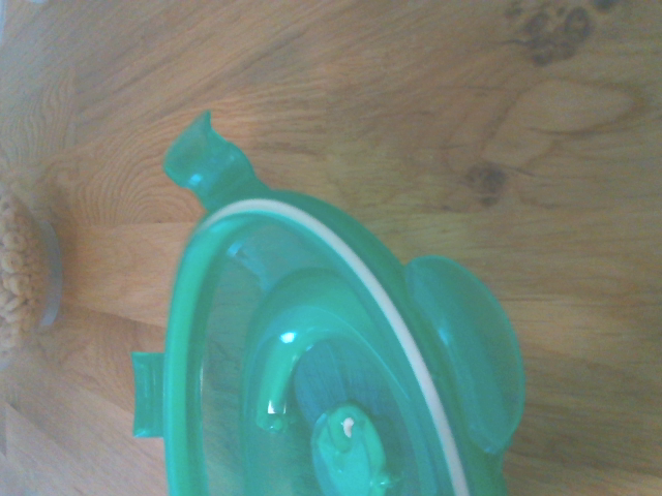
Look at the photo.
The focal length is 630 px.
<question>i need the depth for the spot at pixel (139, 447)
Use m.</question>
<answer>0.320 meters</answer>
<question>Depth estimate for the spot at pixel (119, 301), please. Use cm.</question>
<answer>33.8 centimeters</answer>
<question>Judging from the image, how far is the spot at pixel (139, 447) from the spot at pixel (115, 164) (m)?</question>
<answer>0.148 meters</answer>
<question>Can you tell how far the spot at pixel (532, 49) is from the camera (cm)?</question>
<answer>14.6 centimeters</answer>
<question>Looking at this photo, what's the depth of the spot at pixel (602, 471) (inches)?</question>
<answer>5.3 inches</answer>
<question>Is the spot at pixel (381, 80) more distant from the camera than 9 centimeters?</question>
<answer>Yes</answer>
